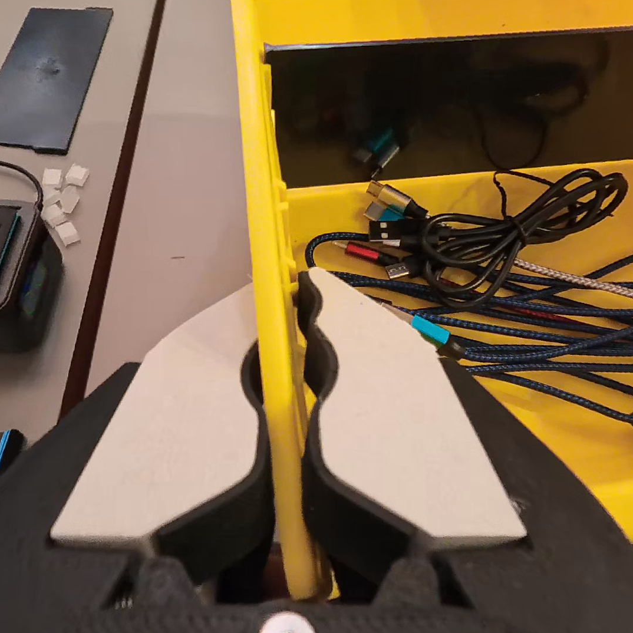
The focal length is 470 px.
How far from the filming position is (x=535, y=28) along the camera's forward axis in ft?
0.81

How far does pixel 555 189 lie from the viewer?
0.20 m

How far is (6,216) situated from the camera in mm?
247

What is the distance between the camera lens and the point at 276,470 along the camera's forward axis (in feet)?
0.31

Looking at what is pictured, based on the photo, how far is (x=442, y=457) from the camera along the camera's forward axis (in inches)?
2.96

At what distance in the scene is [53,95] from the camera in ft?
1.23

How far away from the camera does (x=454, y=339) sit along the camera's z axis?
191mm

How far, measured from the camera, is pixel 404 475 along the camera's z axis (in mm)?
72

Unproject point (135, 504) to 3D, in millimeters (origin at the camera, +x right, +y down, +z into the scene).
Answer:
(-26, 27, 66)

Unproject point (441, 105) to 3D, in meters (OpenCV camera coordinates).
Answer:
(0.044, -0.076, 0.175)

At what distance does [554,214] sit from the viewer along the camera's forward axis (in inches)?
8.40

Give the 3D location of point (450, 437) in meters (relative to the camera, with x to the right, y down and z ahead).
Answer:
(0.021, 0.020, 0.079)
